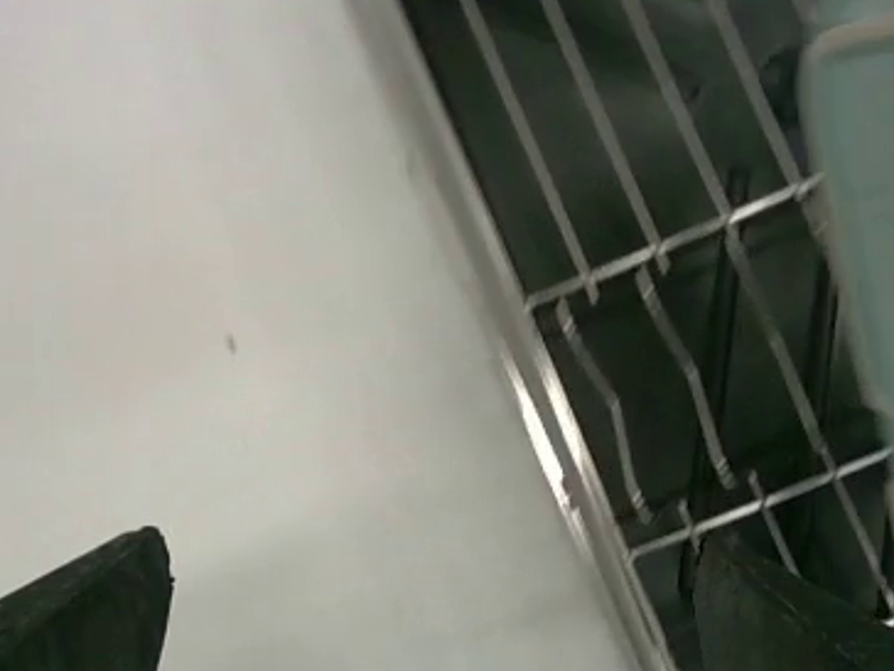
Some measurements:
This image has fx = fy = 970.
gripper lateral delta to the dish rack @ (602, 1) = Right 6.3 cm.
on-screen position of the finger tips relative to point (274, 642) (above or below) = Above.
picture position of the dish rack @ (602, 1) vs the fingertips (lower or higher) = Higher.
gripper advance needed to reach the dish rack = 31.5 cm.
